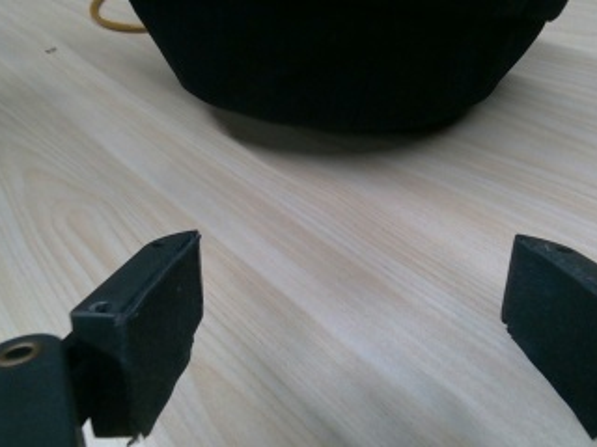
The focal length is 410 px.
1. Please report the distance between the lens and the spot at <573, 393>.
7.3 cm.
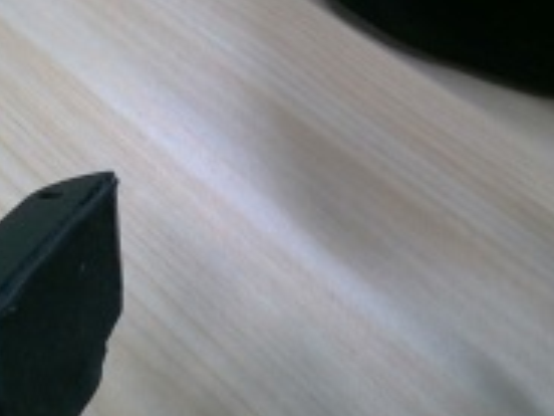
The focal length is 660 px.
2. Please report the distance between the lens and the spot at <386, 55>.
16.4 cm.
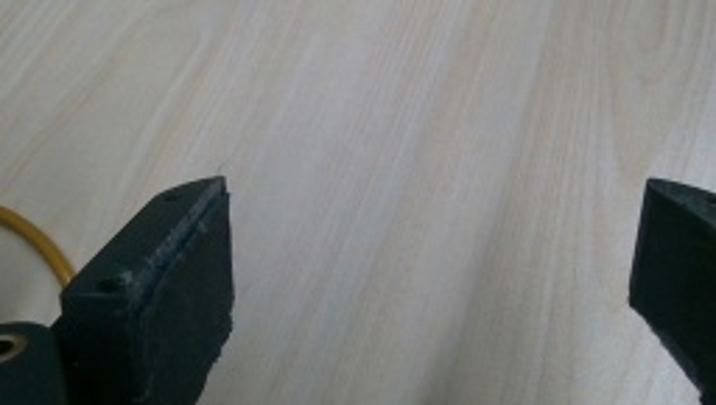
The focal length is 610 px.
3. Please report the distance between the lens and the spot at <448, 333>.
16.8 cm.
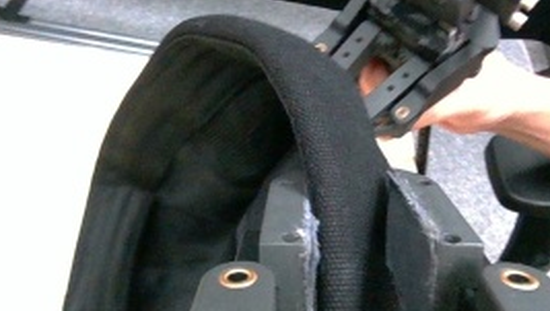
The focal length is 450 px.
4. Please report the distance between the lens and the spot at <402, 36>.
21.1 cm.
